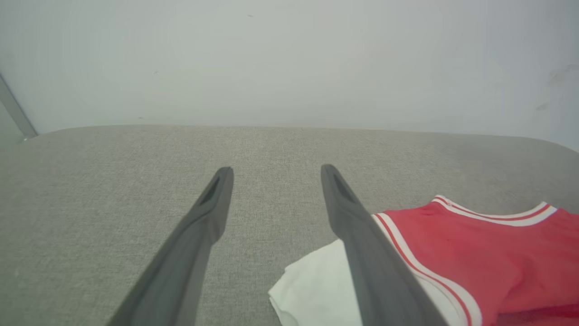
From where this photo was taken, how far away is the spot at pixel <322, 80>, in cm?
51.0 centimetres or so.
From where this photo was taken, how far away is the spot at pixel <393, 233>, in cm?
20.4 centimetres or so.
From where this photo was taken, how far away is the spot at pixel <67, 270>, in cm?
16.4 centimetres or so.
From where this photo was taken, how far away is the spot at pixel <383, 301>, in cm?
5.3 centimetres or so.
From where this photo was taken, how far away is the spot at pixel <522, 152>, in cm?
38.2 centimetres or so.
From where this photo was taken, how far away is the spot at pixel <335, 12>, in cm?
43.5 centimetres or so.
